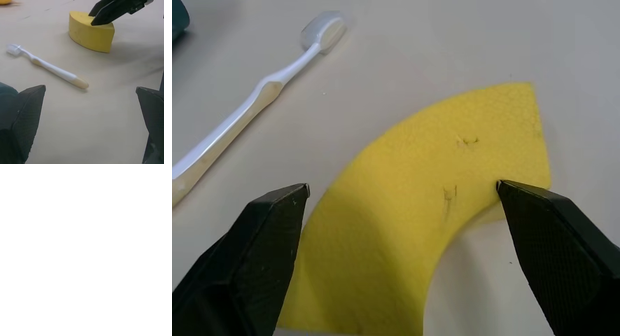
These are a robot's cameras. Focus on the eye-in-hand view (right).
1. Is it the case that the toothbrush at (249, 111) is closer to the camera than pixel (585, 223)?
No.
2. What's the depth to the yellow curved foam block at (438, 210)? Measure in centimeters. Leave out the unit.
9.5
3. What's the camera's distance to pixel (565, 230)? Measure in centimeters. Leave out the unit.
6.5
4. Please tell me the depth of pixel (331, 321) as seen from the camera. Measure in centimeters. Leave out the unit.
8.2
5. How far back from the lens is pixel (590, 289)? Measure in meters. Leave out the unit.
0.057
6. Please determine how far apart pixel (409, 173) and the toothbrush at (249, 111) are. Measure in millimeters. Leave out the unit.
105
